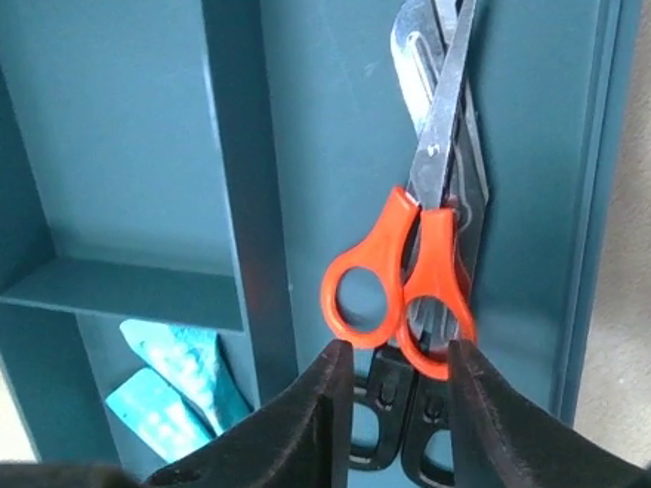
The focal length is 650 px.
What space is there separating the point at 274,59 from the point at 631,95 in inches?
3.08

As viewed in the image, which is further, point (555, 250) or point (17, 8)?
point (17, 8)

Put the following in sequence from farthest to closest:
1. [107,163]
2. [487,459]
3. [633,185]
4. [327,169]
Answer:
[107,163] → [327,169] → [633,185] → [487,459]

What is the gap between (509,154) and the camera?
140 mm

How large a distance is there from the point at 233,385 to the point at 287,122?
85 mm

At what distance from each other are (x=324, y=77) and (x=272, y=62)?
0.042 feet

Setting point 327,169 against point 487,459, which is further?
point 327,169

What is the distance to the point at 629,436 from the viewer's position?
0.162 meters

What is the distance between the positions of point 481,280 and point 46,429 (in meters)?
0.141

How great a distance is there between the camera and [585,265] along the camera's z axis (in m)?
0.117

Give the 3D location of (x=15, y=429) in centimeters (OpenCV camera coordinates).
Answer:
(-11.6, 7.1, 25.5)

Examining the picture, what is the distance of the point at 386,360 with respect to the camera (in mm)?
170

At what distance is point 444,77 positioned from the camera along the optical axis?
0.133 metres

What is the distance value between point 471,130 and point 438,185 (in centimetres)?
1.4

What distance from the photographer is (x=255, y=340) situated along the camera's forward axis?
161 mm

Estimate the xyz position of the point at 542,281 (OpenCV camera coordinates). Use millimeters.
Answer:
(52, 9, 150)

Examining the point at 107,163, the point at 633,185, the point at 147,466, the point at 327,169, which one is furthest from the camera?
the point at 147,466

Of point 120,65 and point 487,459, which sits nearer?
point 487,459

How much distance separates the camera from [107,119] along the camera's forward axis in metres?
0.174

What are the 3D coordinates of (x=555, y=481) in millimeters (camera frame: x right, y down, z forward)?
(25, 26, 67)

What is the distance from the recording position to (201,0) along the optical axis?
12.6 cm

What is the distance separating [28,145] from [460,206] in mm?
120

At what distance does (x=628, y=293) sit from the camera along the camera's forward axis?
0.477 ft
